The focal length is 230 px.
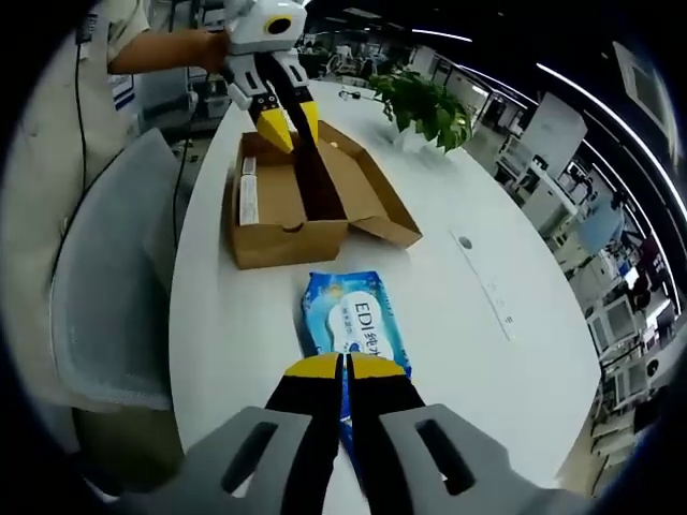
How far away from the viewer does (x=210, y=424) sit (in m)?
0.17

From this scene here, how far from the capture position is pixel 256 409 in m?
0.06

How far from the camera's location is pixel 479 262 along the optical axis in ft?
1.51

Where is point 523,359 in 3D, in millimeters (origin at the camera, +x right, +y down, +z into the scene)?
(371, 221, 320)

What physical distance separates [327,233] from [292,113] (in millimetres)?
163

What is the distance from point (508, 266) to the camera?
1.595ft

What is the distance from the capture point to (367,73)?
4433 mm

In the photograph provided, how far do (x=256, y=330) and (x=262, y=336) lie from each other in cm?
1.1

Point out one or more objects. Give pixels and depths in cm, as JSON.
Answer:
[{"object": "blue wipes pack", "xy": [349, 322], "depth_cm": 26.6}, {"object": "open shoe box", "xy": [307, 200], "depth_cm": 43.4}]

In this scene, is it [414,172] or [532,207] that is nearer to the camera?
[414,172]

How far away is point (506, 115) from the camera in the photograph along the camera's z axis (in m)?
3.89

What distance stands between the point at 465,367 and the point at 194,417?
396 millimetres

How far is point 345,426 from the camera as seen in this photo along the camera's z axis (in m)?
0.20

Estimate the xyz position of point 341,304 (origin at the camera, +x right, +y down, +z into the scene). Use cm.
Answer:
(-0.3, 6.3, 27.9)

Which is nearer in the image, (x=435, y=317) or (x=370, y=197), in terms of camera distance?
(x=435, y=317)

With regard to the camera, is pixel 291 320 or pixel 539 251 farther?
pixel 539 251

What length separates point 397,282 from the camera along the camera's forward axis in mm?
370

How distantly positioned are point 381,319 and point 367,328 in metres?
0.03
